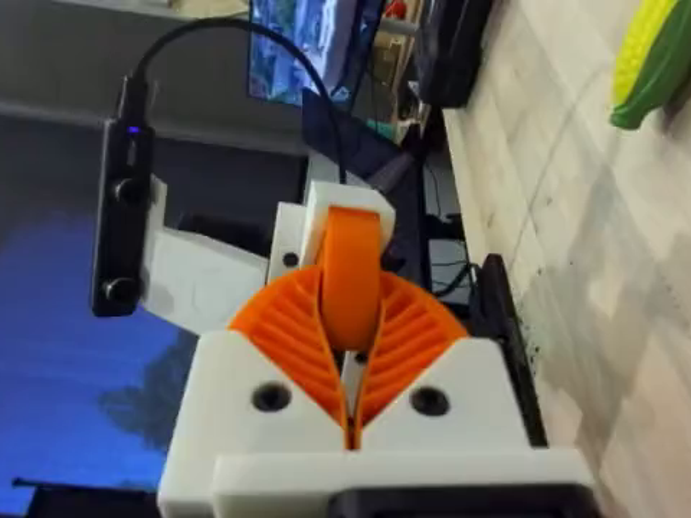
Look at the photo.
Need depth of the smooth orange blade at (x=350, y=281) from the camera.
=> 0.145 m
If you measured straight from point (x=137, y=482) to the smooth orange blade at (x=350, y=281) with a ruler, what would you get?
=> 2.233 m
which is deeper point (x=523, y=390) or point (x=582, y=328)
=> point (x=523, y=390)
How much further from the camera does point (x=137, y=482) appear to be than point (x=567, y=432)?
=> 1.709 m
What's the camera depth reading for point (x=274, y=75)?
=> 1.455 m
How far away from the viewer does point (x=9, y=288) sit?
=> 2.413 m
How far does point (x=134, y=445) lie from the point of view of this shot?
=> 2.117 m
